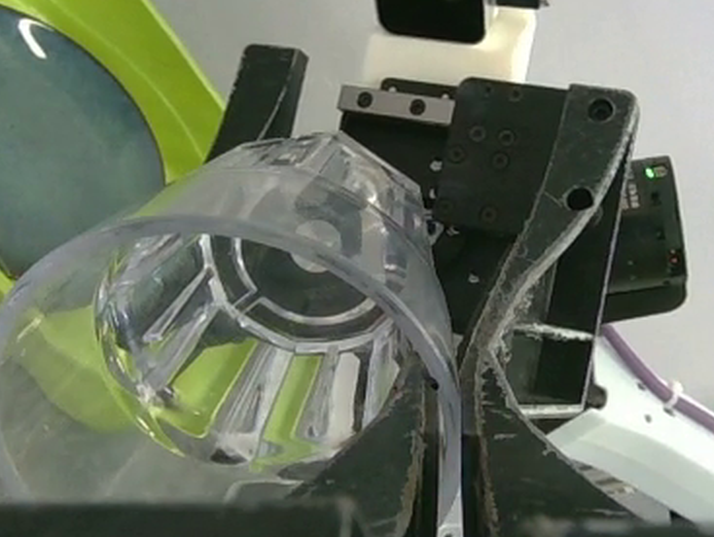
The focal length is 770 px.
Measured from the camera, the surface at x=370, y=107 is 27.0 cm away.
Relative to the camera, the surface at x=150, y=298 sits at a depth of 18.3 cm.
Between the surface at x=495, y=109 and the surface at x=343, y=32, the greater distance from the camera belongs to the surface at x=343, y=32.
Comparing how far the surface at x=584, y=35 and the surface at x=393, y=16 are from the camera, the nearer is the surface at x=393, y=16.
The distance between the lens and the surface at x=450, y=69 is 27.6 cm.
